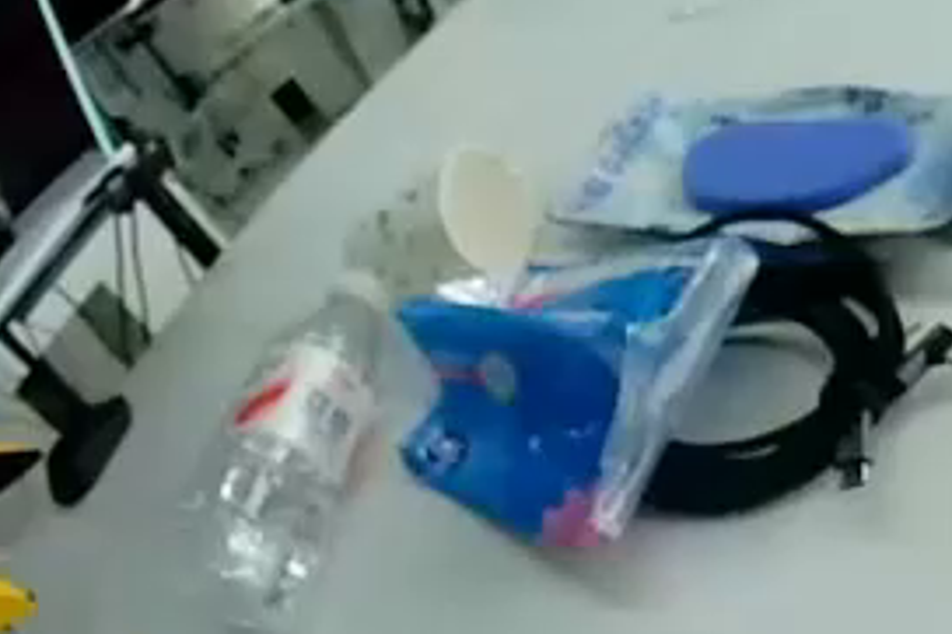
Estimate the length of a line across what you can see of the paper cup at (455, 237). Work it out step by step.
Physical size: about 8.6 cm
Edges: (390, 288), (526, 184)
Size in pixels = sqrt((526 - 390)^2 + (288 - 184)^2) = 171 px
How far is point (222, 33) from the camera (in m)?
4.297
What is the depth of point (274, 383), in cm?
29.3
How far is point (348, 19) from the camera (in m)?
3.400
